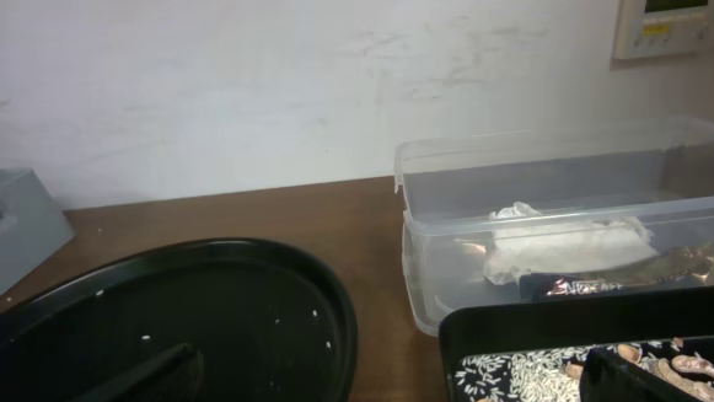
How far must the arm move sideways so the gripper is aligned with the shallow tray near (529, 326)? A rough figure will do. Reply in plain English.

10 centimetres right, roughly.

how far ahead of the gripper tips is the shallow tray near (529, 326) along its axis
A rough figure will do. Reply in plain English.

The shallow tray near (529, 326) is 16 centimetres ahead.

